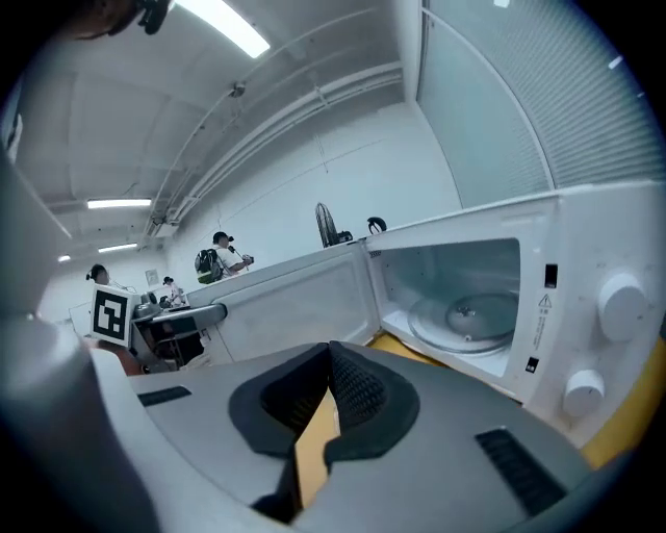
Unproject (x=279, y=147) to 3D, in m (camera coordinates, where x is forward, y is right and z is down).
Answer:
(2.136, -0.794, -1.839)

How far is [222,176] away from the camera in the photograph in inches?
85.49

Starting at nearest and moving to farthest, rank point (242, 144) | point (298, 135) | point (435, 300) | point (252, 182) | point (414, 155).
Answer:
point (435, 300), point (414, 155), point (242, 144), point (298, 135), point (252, 182)

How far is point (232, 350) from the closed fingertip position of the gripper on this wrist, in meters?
0.19

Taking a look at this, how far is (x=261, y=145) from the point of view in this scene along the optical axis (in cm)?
186.0

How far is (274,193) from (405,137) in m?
1.99

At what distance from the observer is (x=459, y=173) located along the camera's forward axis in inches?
42.88

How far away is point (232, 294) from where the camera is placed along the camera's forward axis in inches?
8.16

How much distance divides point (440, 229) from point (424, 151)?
199.8 cm

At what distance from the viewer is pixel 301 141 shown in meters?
2.00

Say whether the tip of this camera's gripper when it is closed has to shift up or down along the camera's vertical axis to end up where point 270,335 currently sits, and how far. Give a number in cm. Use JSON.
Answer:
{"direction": "down", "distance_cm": 6.8}

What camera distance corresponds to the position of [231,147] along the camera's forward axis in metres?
2.06

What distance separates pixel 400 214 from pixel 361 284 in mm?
1640

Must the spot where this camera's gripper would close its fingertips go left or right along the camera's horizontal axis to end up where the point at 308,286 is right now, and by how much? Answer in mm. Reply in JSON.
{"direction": "left", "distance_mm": 30}

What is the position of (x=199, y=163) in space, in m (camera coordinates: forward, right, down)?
(2.244, -2.526, -1.912)

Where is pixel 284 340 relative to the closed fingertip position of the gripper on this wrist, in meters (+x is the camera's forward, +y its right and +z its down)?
(0.142, -0.069, 0.082)

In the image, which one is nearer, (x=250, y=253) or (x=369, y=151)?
(x=369, y=151)

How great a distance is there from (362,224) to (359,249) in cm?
163.4

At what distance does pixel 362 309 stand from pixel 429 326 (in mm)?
148

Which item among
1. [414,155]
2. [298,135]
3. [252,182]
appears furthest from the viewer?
[252,182]

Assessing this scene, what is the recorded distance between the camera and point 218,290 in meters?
0.20

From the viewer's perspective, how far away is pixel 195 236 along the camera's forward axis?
10.454 ft

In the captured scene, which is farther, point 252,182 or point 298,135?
point 252,182

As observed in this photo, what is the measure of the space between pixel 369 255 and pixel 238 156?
103.27 inches

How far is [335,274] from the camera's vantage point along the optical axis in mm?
315

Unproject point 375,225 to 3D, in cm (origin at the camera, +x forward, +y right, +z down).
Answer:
(128.9, 39.1, -31.2)

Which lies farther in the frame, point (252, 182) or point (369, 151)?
point (252, 182)
